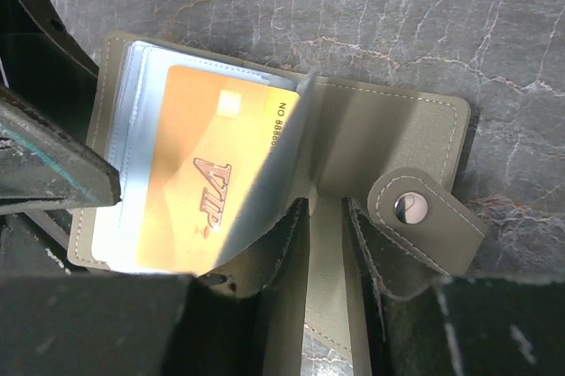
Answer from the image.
the orange-gold VIP card approach-axis distance ahead of gripper:
3.4 cm
the orange-gold VIP card left-right offset from the jaws:
Left: 4.1 cm
